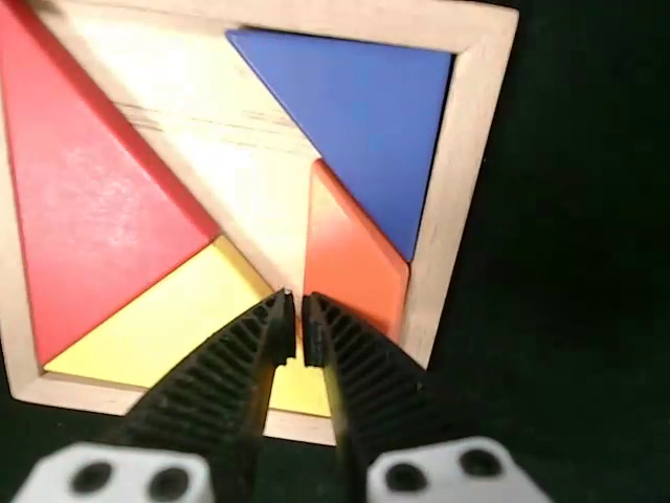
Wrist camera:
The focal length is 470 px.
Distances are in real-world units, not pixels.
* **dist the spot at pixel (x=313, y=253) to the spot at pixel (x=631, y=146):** 80 millimetres
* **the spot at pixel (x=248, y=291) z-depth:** 131 millimetres
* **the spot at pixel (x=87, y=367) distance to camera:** 144 millimetres
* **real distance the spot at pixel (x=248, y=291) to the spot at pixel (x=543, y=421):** 98 millimetres
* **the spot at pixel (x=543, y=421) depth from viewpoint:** 145 millimetres
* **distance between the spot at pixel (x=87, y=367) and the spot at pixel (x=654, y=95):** 167 millimetres
